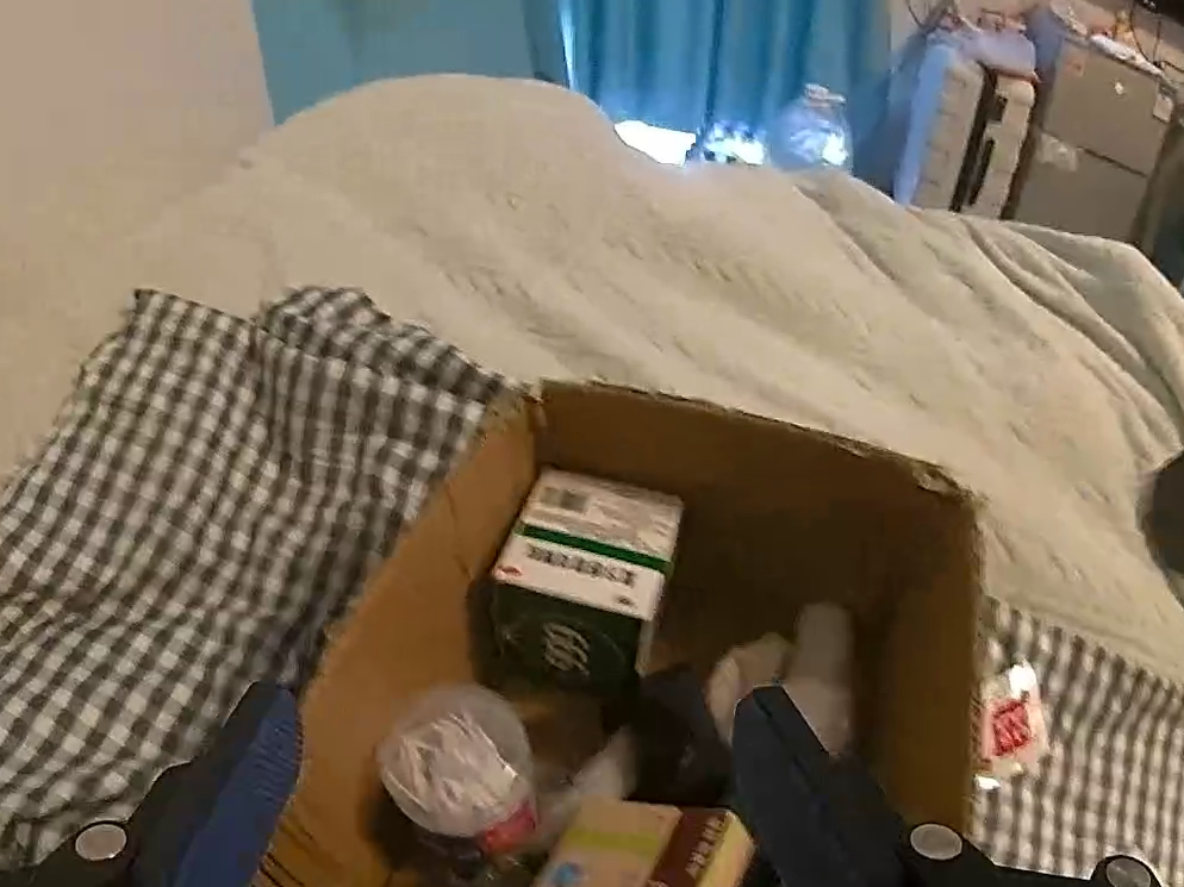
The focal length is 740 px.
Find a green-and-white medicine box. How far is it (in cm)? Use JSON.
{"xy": [579, 579], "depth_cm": 33.1}
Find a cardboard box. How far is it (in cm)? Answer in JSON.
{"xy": [791, 513], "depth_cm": 34.0}
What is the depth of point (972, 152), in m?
1.50
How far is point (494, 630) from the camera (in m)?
0.36
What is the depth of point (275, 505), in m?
0.46
